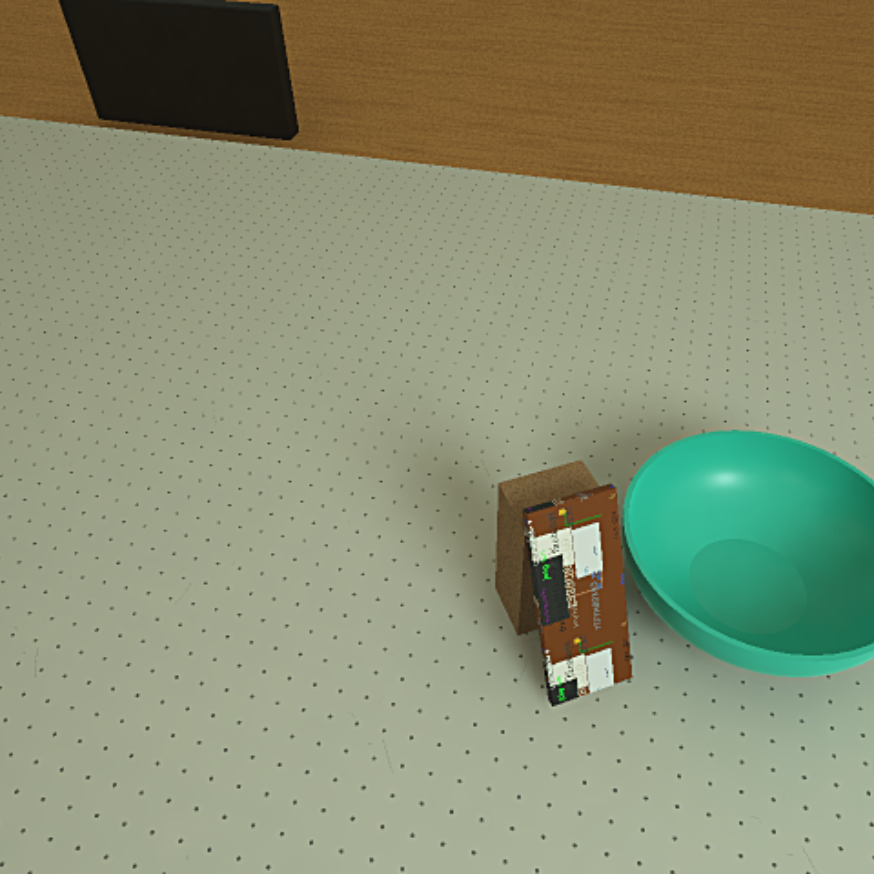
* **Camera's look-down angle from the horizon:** 44 degrees
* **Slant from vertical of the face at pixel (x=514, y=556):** 0 degrees
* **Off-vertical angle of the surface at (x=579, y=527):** 24 degrees
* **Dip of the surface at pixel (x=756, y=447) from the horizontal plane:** 83 degrees
